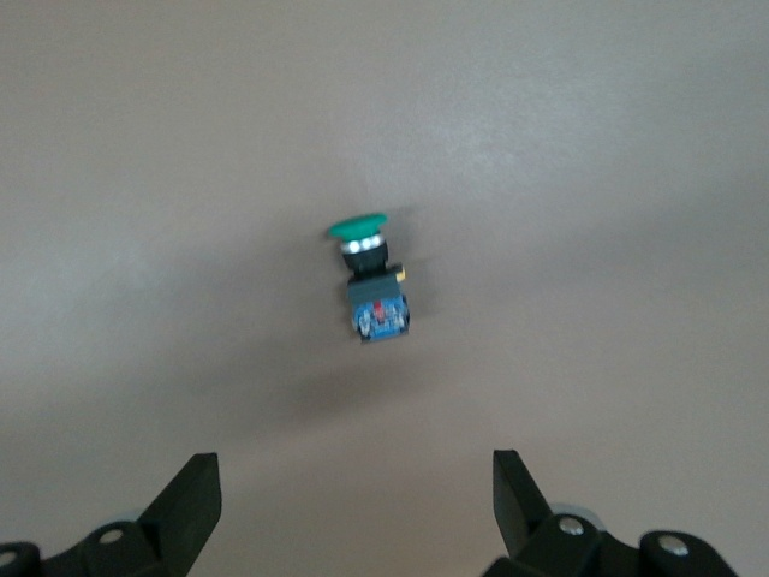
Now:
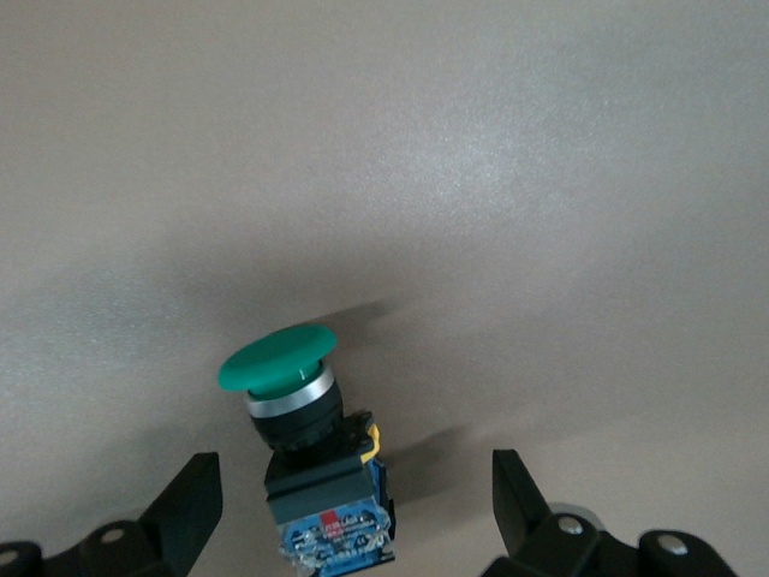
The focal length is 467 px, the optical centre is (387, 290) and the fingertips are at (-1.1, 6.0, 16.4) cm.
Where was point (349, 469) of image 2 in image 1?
[389, 281]
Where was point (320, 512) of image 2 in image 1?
[373, 301]
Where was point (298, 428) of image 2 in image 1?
[365, 259]
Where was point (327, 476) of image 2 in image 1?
[378, 284]
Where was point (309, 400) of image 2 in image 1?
[371, 246]
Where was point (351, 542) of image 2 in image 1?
[387, 322]
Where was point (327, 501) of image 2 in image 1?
[377, 296]
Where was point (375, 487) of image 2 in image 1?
[401, 294]
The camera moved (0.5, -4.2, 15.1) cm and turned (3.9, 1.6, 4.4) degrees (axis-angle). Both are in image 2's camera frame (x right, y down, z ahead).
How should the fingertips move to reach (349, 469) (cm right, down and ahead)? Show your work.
In image 1: (389, 281)
Lens distortion: small
Without the rotation = (389, 281) rotated by (-3.9, -1.6, -4.4) degrees = (376, 313)
Shift in y = 313 - 469 = -156 px
Pixels from centre = 313 - 290 = 23 px
Depth = (focal length * move down - pixels from centre * move ahead) / shift = (467 * (-4.2) - 23 * 15.1) / (-156) = (-1961.4 - 347.3) / (-156) = -2308.7 / (-156) = 14.8 cm
Right of the camera = (x - centre x) * depth / focal length = (349 - 387) * 14.8 / 467 = -1.2 cm
Down from the camera = (y - centre y) * depth / focal length = (469 - 290) * 14.8 / 467 = 5.7 cm
Offset = (right, down, depth) - fingertips = (-1.2, 5.7, 14.8) - (-1.1, 6.0, 16.4) = (-0.1, -0.3, -1.6) cm
If I closed now, would that point be between the fingertips? yes
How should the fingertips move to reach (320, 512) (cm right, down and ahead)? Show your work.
In image 1: (373, 301)
Lens distortion: small
Without the rotation = (373, 301) rotated by (-3.9, -1.6, -4.4) degrees = (362, 334)
Shift in y = 334 - 512 = -178 px
Pixels from centre = 334 - 290 = 44 px
Depth = (focal length * move down - pixels from centre * move ahead) / shift = (467 * (-4.2) - 44 * 15.1) / (-178) = (-1961.4 - 664.4) / (-178) = -2625.8 / (-178) = 14.8 cm
Right of the camera = (x - centre x) * depth / focal length = (320 - 387) * 14.8 / 467 = -2.1 cm
Down from the camera = (y - centre y) * depth / focal length = (512 - 290) * 14.8 / 467 = 7.0 cm
Offset = (right, down, depth) - fingertips = (-2.1, 7.0, 14.8) - (-1.1, 6.0, 16.4) = (-1.0, 1.0, -1.6) cm
If I closed now, would that point be between the fingertips? yes
